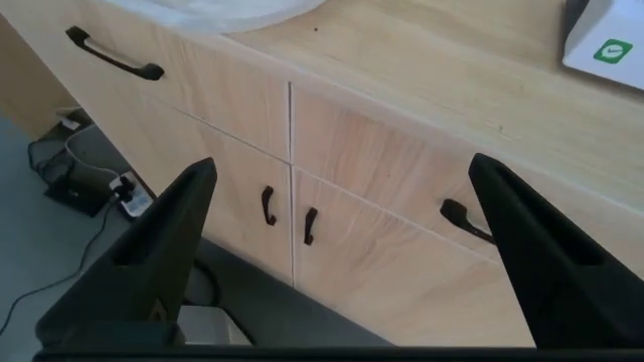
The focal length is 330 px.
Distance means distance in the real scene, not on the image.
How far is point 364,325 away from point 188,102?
844mm

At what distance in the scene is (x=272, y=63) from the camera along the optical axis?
0.27 metres

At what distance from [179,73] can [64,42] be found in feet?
0.65

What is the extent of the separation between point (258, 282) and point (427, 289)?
64.8 centimetres

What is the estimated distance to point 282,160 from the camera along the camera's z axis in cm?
39.4

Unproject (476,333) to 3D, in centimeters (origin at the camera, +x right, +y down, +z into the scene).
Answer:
(27.8, 27.3, 58.5)

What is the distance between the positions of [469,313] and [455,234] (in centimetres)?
24.8

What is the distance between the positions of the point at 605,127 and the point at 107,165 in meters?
1.34

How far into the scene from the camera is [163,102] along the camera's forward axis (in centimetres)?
41.6

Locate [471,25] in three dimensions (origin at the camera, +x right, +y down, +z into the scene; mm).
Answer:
(141, -146, 306)

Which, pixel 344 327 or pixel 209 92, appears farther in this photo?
pixel 344 327

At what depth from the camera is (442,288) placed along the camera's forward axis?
1.590ft

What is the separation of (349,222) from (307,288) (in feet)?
1.82

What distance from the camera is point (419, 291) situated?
54.3 cm

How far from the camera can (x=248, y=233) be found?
0.75m

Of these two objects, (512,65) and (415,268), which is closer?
(512,65)

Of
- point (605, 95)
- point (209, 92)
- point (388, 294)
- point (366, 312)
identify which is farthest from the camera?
point (366, 312)

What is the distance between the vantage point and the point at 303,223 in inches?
20.80

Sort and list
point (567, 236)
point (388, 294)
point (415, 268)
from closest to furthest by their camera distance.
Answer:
point (567, 236) < point (415, 268) < point (388, 294)

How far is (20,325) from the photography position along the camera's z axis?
92.5 centimetres

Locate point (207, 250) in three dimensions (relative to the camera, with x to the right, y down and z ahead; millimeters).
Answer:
(-366, 226, 1065)

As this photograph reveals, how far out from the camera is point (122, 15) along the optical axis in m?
0.31

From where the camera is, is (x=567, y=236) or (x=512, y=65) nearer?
(x=567, y=236)
